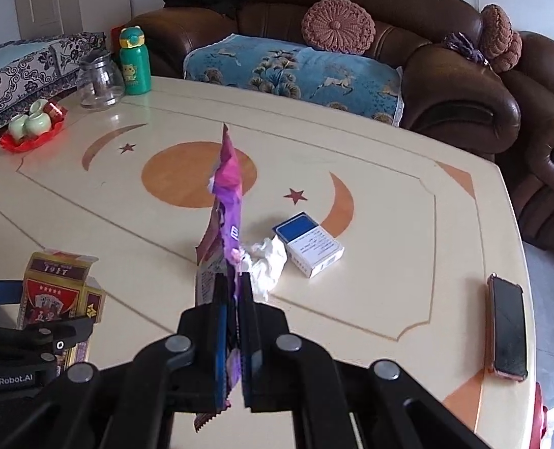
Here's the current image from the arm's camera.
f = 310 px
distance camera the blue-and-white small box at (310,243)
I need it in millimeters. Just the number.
412
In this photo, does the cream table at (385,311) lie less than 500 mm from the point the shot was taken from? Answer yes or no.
yes
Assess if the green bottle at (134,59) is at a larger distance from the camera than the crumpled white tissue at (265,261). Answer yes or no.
yes
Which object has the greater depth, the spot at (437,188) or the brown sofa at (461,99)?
brown sofa at (461,99)
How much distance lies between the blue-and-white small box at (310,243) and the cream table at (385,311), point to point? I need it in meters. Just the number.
0.135
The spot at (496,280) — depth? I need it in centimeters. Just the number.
38.6
